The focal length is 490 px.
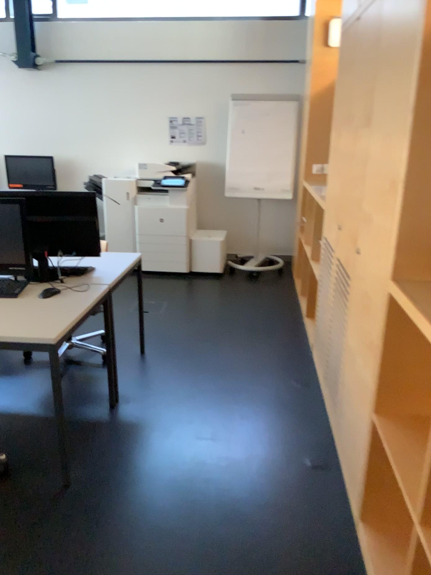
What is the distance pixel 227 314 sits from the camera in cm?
430

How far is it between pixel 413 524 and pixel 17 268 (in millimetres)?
2113

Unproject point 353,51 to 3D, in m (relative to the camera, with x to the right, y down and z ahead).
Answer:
(0.69, -1.18, 2.47)

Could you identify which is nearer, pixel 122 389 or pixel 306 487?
pixel 306 487

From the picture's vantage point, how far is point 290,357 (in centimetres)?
353

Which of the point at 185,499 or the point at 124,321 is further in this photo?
the point at 124,321

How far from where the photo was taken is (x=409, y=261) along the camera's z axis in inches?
62.2

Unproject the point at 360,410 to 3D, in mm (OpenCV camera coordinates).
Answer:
(590, 502, 2023)

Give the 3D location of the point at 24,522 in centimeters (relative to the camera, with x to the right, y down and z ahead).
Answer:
(-78, 96, 201)

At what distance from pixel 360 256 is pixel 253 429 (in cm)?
110

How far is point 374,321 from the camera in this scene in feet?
6.40

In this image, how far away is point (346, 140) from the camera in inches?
105

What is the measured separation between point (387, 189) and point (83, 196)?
5.49ft

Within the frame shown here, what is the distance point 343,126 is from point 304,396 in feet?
5.20

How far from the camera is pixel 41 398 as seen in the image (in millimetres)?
2863

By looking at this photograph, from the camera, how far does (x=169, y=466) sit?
2351 mm

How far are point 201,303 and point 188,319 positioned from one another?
445 mm

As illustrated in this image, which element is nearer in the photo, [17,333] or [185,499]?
[17,333]

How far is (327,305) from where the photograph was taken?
3.09 metres

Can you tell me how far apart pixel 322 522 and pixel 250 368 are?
1380mm

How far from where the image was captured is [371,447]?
1878 mm

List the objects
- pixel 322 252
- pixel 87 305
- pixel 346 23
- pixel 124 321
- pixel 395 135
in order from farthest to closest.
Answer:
pixel 124 321 > pixel 322 252 > pixel 346 23 > pixel 87 305 > pixel 395 135

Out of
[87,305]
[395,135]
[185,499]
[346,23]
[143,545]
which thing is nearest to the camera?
[395,135]
